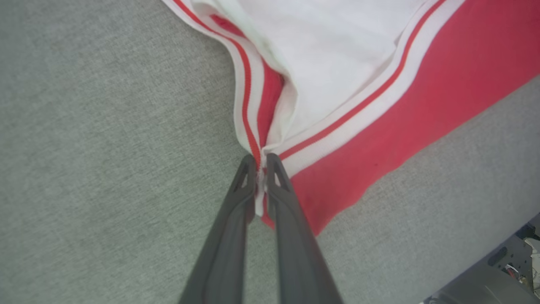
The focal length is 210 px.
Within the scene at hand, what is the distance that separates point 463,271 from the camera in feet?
0.49

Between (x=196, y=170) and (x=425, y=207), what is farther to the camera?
(x=425, y=207)

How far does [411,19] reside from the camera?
126mm

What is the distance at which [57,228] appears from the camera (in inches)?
4.30

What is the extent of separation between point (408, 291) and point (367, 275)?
0.04 meters

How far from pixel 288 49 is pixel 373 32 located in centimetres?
5.4

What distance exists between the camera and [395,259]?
0.14 m

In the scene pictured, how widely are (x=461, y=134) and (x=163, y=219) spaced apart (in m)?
0.20

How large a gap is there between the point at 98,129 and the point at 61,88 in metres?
0.03

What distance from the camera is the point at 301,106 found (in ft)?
0.39

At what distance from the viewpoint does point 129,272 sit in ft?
0.38

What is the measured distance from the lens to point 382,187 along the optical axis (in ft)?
0.44

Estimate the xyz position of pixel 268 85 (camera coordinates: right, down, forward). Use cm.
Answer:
(-0.1, -3.3, 11.3)

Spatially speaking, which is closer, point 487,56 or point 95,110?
point 95,110

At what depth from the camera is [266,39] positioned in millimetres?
105

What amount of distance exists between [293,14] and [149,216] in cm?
14.1

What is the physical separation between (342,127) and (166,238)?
122mm

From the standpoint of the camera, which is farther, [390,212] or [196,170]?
[390,212]

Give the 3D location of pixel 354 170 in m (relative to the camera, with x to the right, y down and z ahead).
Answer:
(0.053, 0.016, 0.127)

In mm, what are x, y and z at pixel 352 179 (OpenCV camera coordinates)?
(52, 21, 128)

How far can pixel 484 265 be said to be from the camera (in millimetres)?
150
